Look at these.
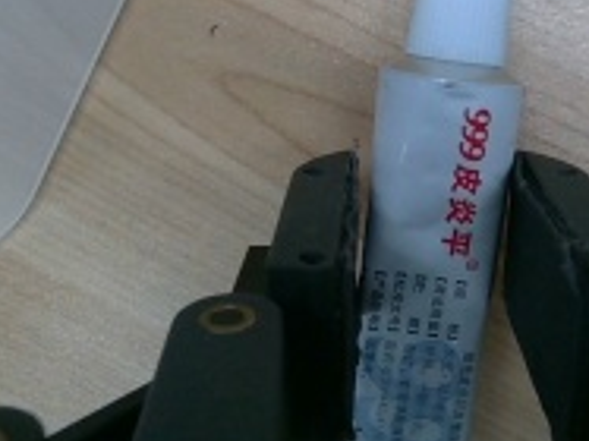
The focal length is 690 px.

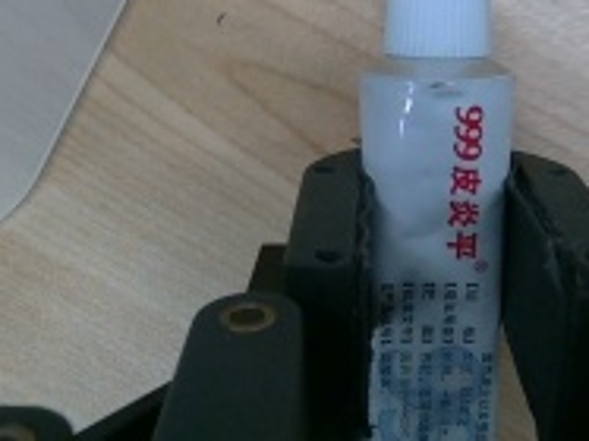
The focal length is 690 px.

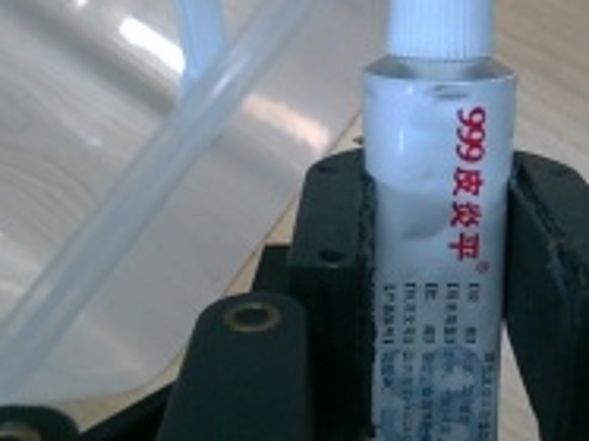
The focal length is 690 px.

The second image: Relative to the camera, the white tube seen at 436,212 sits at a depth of 8.6 cm.
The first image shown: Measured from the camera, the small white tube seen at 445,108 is 8.2 cm away.
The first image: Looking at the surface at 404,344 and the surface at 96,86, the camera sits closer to the surface at 404,344.
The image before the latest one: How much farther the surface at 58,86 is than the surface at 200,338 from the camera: 5.6 cm.
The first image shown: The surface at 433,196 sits 8.5 cm from the camera.
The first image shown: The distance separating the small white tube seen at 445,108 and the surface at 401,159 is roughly 0.8 cm.
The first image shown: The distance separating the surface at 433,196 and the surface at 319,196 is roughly 1.4 cm.
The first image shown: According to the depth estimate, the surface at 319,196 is 8.6 cm from the camera.
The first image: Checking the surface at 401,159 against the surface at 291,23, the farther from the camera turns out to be the surface at 291,23.
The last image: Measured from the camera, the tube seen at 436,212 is 8.8 cm away.
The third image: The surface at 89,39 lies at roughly 26.8 cm from the camera.
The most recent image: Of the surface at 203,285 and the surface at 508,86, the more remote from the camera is the surface at 203,285.
